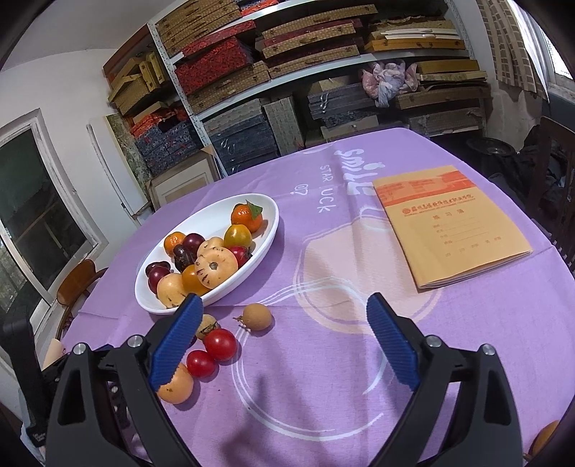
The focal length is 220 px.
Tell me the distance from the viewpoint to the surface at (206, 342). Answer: 170 mm
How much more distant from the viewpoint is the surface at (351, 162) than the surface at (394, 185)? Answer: 145 mm
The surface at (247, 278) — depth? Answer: 263 mm
